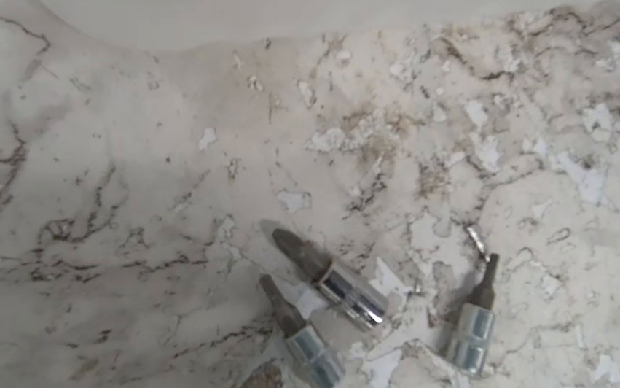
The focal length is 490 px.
Camera-wise, point (387, 256) or point (585, 130), which is closer? Answer in a sentence.
Point (387, 256) is the nearer one.
Estimate the distance between the camera and point (238, 274). Report lengths in centimeters. Tell me briefly.
Roughly 13.8 centimetres from the viewpoint.
Along the viewing direction, how far away is point (331, 73) in centimeters? Tell me briefly.
Roughly 15.1 centimetres from the viewpoint.
